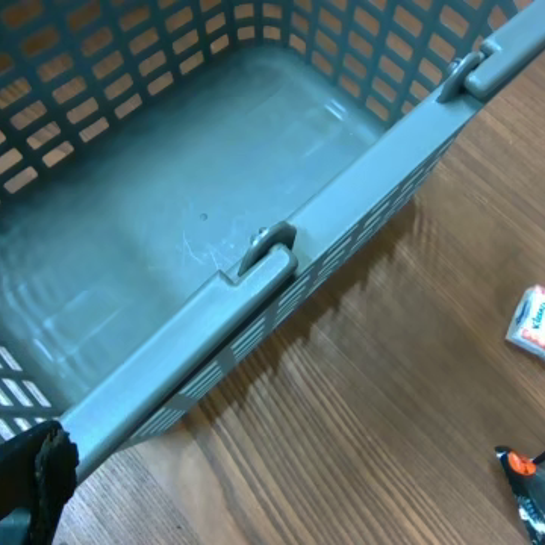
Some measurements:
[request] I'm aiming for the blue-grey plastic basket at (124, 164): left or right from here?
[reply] Left
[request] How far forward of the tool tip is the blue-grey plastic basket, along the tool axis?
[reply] Around 35.7 centimeters
